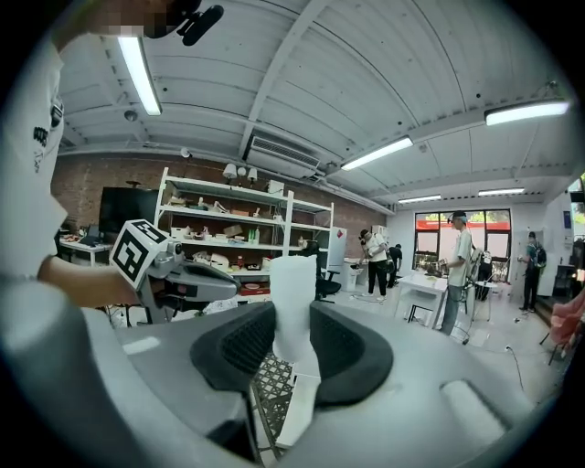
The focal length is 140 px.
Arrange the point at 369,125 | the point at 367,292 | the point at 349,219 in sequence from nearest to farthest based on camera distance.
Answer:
the point at 369,125, the point at 367,292, the point at 349,219

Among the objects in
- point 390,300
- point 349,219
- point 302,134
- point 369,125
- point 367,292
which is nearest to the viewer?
point 369,125

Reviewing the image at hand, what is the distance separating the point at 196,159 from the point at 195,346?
9.978 ft

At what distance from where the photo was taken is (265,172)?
257.8cm

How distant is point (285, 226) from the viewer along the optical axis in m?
2.261

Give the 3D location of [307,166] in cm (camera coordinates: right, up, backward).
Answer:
(27.6, 126.4, -242.9)

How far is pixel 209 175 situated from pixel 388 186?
14.104 ft

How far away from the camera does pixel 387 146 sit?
1.406 metres

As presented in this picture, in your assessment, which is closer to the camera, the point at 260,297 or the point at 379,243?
the point at 260,297

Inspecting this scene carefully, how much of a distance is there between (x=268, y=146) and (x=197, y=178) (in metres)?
1.400

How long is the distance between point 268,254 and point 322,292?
4.217 feet

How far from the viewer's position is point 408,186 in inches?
112.54

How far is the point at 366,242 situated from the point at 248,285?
2.566 metres

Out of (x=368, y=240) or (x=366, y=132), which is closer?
(x=366, y=132)

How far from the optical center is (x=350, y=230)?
391.0 centimetres

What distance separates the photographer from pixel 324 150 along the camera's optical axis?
2.100 meters

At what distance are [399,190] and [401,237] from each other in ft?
7.416

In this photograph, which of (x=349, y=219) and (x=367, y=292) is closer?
(x=367, y=292)

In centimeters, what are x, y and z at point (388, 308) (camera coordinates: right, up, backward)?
(181.6, -142.6, -213.2)

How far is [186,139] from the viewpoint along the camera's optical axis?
1879mm

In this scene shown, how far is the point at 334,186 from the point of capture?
118.12 inches

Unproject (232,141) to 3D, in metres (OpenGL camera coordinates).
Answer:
(-1.083, 1.668, -2.084)

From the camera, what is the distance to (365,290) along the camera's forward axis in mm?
3150
